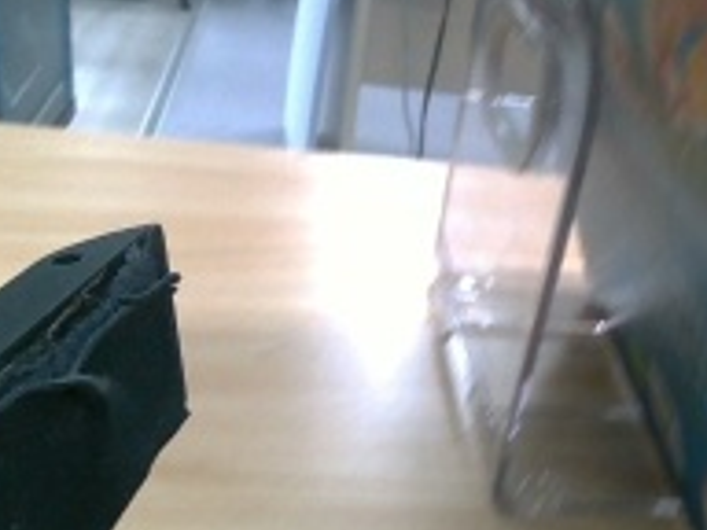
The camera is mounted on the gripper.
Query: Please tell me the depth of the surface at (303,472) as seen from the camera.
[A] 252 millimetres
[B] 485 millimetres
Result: [A]
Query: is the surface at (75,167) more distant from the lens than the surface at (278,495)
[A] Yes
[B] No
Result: [A]
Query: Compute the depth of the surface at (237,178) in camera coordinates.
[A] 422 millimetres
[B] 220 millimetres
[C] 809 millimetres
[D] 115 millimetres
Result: [A]
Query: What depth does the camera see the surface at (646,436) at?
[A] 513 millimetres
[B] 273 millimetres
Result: [B]
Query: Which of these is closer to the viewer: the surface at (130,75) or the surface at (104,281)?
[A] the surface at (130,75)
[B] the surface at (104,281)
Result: [B]
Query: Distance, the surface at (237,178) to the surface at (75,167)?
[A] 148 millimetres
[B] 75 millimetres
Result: [B]
